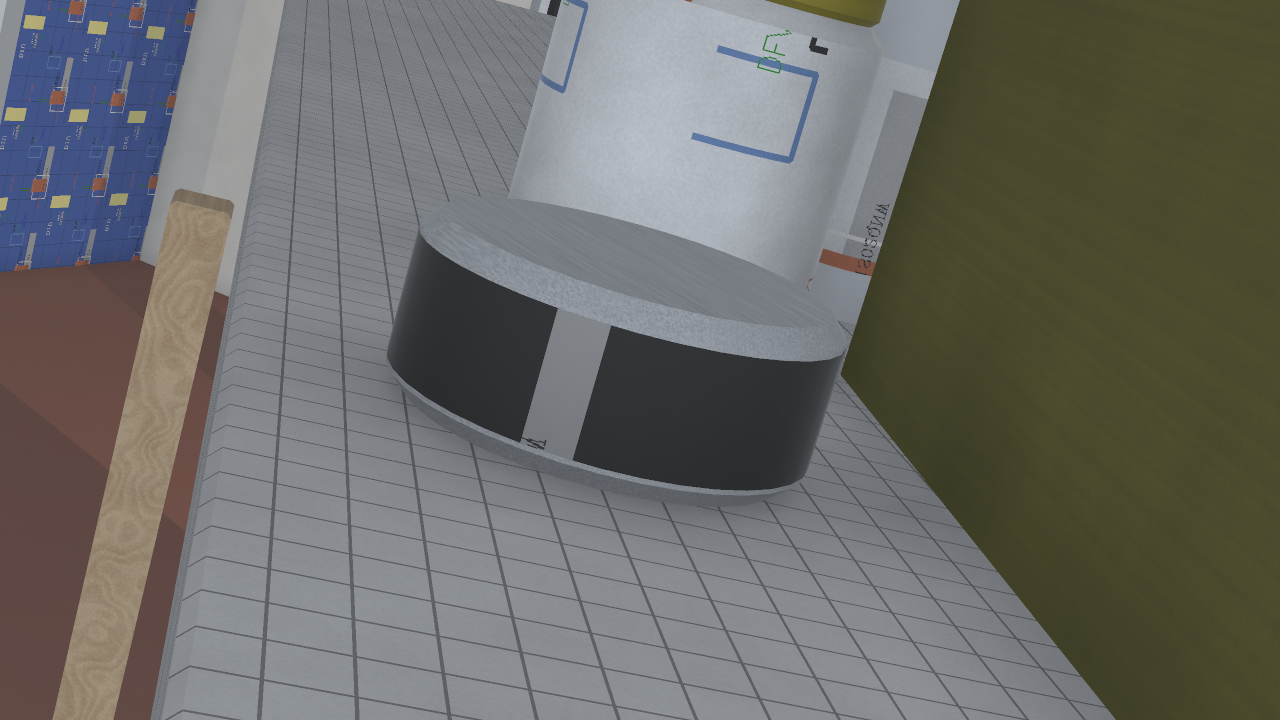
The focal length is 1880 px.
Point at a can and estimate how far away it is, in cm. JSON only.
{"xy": [613, 352], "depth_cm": 32.3}
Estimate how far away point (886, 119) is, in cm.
53.9
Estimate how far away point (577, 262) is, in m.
0.34
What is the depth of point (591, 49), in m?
0.46
